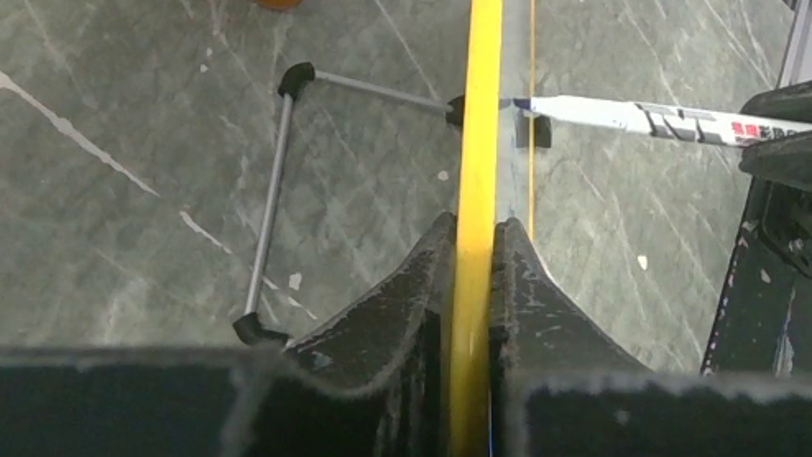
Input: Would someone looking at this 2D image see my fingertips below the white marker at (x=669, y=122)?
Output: yes
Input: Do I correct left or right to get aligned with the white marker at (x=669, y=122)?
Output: right
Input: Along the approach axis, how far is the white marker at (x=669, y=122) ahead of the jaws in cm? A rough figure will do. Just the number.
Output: 6
